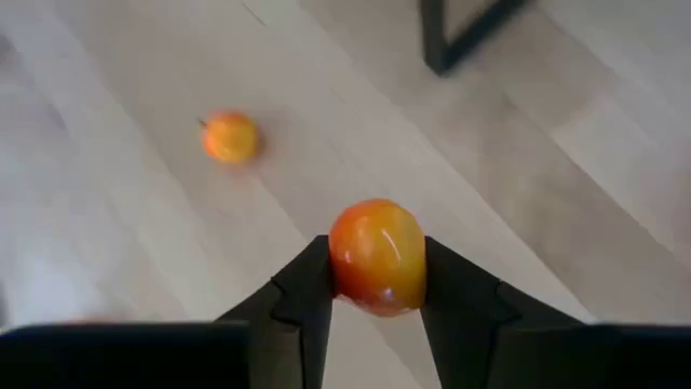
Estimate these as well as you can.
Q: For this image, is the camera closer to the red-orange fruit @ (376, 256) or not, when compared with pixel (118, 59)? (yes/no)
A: Yes
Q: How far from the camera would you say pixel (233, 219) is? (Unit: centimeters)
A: The camera is 22.6 cm from pixel (233, 219).
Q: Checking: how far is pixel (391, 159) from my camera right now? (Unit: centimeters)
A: About 20.7 cm.
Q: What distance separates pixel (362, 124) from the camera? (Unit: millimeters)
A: Roughly 213 mm from the viewpoint.
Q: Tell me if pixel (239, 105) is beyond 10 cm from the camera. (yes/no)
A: Yes
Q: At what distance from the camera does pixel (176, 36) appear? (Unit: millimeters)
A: Looks like 249 mm.
